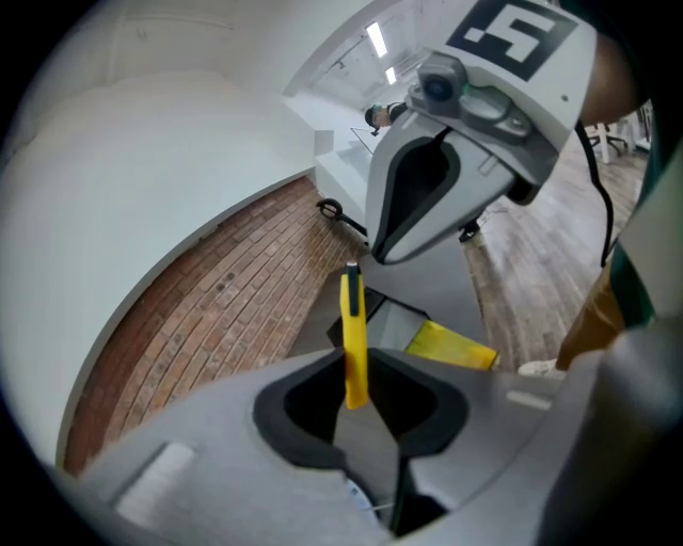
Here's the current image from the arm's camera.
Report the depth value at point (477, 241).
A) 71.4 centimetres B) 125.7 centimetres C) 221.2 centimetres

B)

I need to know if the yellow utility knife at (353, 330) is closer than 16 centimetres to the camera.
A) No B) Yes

B)

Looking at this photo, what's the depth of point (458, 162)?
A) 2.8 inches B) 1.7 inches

A)

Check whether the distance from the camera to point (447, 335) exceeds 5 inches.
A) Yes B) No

A)

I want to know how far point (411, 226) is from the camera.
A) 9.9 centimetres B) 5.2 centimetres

A)

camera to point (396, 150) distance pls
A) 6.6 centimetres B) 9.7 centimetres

B)

